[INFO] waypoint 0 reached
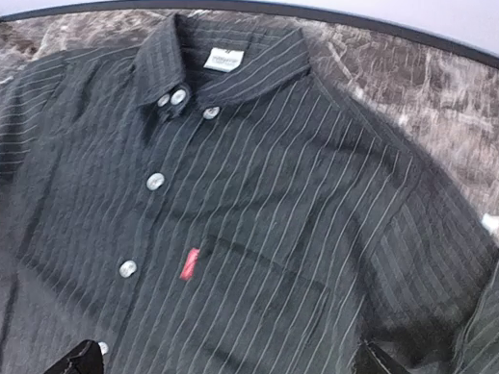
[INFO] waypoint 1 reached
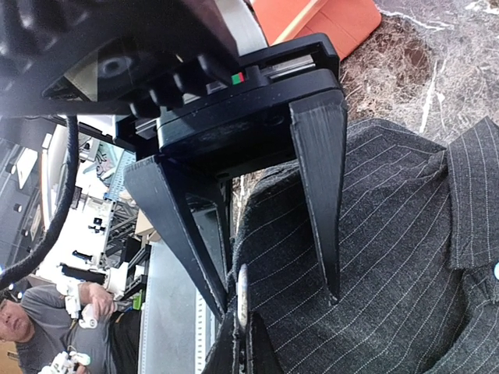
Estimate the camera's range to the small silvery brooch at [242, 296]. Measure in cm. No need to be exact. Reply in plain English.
About 9 cm from the camera.
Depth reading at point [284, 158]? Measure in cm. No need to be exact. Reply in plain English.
Around 14 cm.
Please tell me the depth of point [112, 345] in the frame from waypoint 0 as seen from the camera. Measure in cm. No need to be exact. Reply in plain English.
It's 25 cm away.
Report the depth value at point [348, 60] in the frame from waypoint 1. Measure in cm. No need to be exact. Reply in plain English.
32 cm from the camera.
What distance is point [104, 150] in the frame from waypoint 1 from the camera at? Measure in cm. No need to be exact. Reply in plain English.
That's 88 cm.
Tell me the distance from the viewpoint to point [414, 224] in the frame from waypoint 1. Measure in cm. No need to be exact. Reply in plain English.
I'd estimate 13 cm.
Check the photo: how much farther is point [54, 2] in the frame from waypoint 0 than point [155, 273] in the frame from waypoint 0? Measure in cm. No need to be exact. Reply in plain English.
by 16 cm
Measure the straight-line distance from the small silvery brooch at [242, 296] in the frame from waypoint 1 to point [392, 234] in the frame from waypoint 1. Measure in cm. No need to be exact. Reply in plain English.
roughly 9 cm
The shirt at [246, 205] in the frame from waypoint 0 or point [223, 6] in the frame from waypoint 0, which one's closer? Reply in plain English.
The shirt at [246, 205] in the frame from waypoint 0 is closer.
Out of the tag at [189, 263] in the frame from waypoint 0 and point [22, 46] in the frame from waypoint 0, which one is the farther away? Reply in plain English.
Point [22, 46] in the frame from waypoint 0 is farther.
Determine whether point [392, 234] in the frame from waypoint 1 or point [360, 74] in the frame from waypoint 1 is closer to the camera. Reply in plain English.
Point [392, 234] in the frame from waypoint 1, it seems.
